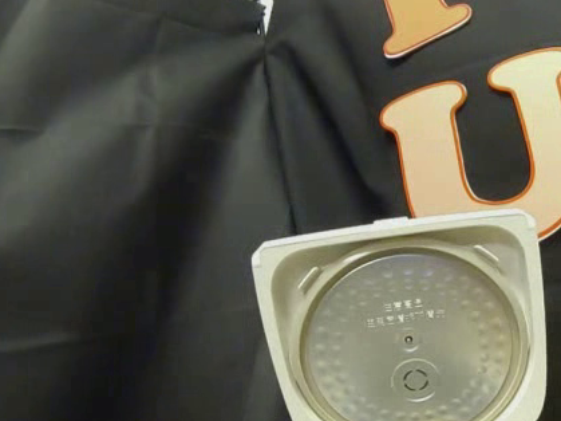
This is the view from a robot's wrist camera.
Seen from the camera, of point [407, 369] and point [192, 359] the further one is point [192, 359].
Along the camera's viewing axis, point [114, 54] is 84.3 centimetres out.
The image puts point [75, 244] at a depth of 64.7 centimetres.
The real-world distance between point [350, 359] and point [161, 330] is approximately 43.0 centimetres.
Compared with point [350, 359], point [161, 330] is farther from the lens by 33.2 centimetres.
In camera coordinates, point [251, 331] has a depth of 76.1 centimetres.
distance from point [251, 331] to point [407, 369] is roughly 46.8 centimetres
